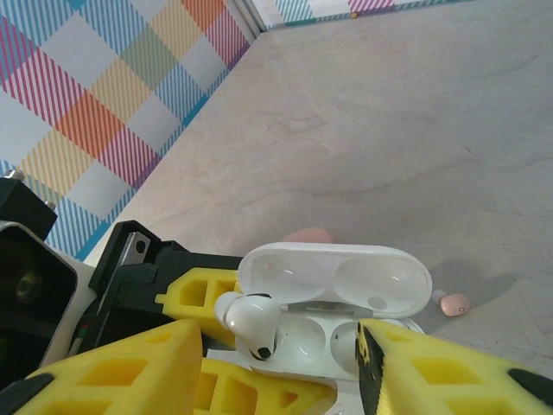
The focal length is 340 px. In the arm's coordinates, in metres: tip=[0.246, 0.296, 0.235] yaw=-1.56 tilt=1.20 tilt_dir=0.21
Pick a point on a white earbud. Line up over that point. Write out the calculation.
White earbud: at (251, 316)
Spot straight below the gripper: (301, 352)
Gap right in the picture ≈ -0.008 m
Gap up in the picture ≈ 0.007 m
Picture right, in the arm's axes = (cos(yaw), sin(yaw)) = (cos(-1.56), sin(-1.56)) = (0.011, -1.000)
Picture up, in the arm's axes = (-sin(yaw), cos(yaw)) = (1.000, 0.011)
Move = gap right × picture right + gap up × picture up = -0.008 × (0.011, -1.000) + 0.007 × (1.000, 0.011) = (0.007, 0.008) m
New position = tip + move = (0.246, 0.296) + (0.007, 0.008) = (0.253, 0.304) m
Length of the move = √(0.007² + 0.008²) = 0.011 m
Lined up before the move (within 0.02 m)? 0.011 < 0.02, so yes
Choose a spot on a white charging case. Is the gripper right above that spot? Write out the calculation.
White charging case: at (381, 281)
Spot straight below the gripper: (301, 352)
Gap right in the picture ≈ 0.028 m
Gap up in the picture ≈ 0.018 m
Picture right, in the arm's axes = (cos(yaw), sin(yaw)) = (cos(-1.56), sin(-1.56)) = (0.011, -1.000)
Picture up, in the arm's axes = (-sin(yaw), cos(yaw)) = (1.000, 0.011)
Move = gap right × picture right + gap up × picture up = 0.028 × (0.011, -1.000) + 0.018 × (1.000, 0.011) = (0.018, -0.028) m
New position = tip + move = (0.246, 0.296) + (0.018, -0.028) = (0.264, 0.268) m
Length of the move = √(0.018² + (-0.028)²) = 0.033 m
Lined up (within 0.02 m)? 0.033 ≥ 0.02, so no
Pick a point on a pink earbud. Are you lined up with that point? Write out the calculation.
Pink earbud: at (454, 304)
Spot straight below the gripper: (301, 352)
Gap right in the picture ≈ 0.050 m
Gap up in the picture ≈ 0.078 m
Picture right, in the arm's axes = (cos(yaw), sin(yaw)) = (cos(-1.56), sin(-1.56)) = (0.011, -1.000)
Picture up, in the arm's axes = (-sin(yaw), cos(yaw)) = (1.000, 0.011)
Move = gap right × picture right + gap up × picture up = 0.050 × (0.011, -1.000) + 0.078 × (1.000, 0.011) = (0.079, -0.049) m
New position = tip + move = (0.246, 0.296) + (0.079, -0.049) = (0.325, 0.247) m
Length of the move = √(0.079² + (-0.049)²) = 0.093 m
Lined up (within 0.02 m)? 0.093 ≥ 0.02, so no
